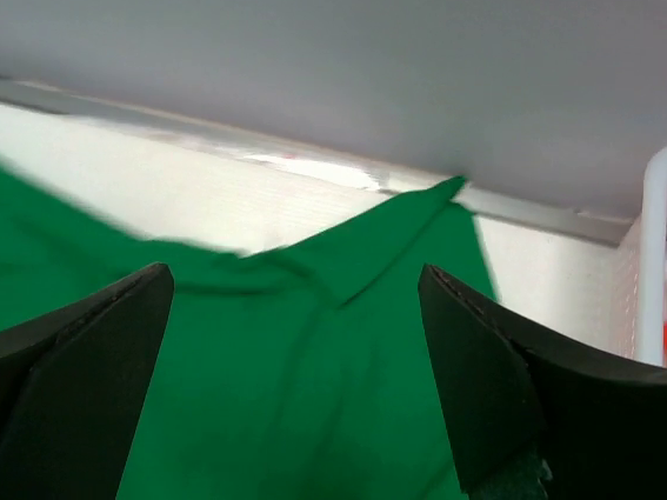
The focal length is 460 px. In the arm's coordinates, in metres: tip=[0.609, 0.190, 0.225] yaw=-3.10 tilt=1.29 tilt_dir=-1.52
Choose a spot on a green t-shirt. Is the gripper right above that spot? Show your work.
Green t-shirt: at (292, 391)
Where the gripper would land: (311, 358)
Gap right in the image: about -0.013 m
Gap up in the image: about -0.023 m
Image right, in the arm's axes = (cos(yaw), sin(yaw)) = (cos(-3.10), sin(-3.10)) = (-0.999, -0.042)
Image up, in the arm's axes = (-sin(yaw), cos(yaw)) = (0.042, -0.999)
Move = gap right * image right + gap up * image up = -0.013 * (-0.999, -0.042) + (-0.023) * (0.042, -0.999) = (0.012, 0.024) m
New position = tip + move = (0.609, 0.190) + (0.012, 0.024) = (0.621, 0.214) m
Distance to move = sqrt(0.012^2 + 0.024^2) = 0.027 m
Lined up (within 0.02 m)? 0.027 >= 0.02, so no
